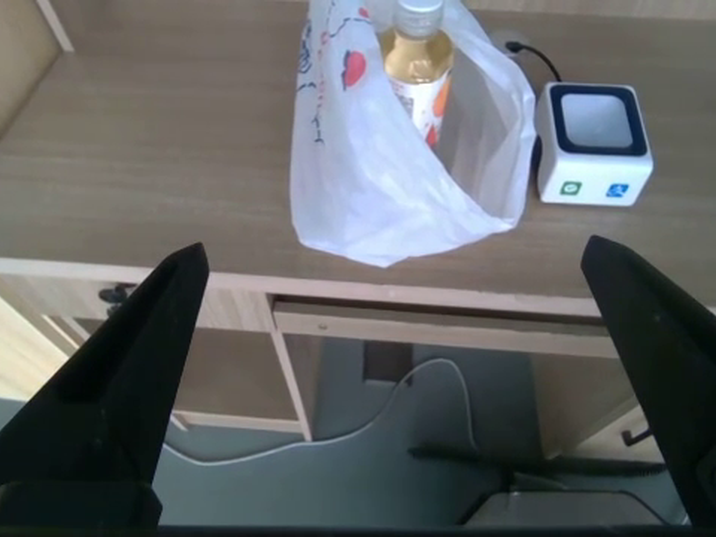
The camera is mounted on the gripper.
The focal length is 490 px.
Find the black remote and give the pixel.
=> can't see any black remote
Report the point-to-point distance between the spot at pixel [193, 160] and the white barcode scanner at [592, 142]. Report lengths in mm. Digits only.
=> 395
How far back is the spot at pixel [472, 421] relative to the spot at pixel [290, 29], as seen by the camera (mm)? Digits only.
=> 391
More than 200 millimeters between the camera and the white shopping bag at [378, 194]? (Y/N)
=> Y
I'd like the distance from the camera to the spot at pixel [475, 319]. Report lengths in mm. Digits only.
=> 523
